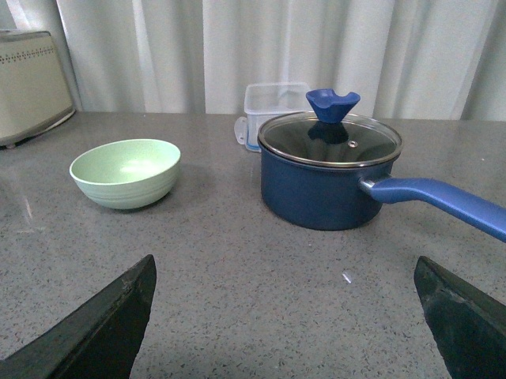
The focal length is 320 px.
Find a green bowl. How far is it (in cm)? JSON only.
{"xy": [127, 174], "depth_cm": 45.6}
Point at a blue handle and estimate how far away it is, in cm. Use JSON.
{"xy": [330, 106], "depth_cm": 34.0}
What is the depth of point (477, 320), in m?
0.075
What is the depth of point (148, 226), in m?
0.373
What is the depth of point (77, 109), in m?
0.781
